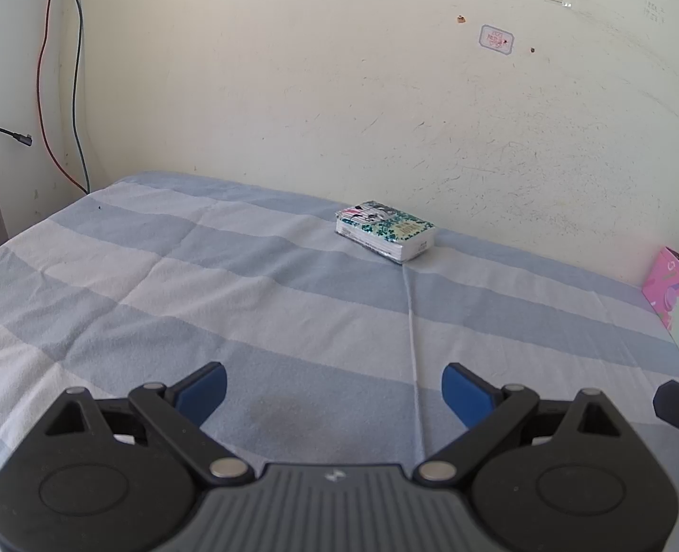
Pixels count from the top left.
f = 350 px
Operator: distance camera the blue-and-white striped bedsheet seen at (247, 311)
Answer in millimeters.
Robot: 209 millimeters
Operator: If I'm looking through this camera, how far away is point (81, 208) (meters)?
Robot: 0.289 meters
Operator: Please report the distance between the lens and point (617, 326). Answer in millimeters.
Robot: 255 millimeters
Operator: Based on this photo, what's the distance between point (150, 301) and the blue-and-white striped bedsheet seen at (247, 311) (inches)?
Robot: 2.5 inches
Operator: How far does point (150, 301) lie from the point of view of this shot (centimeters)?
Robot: 20.1 centimeters
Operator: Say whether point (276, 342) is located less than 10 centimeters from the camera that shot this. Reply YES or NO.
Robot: NO
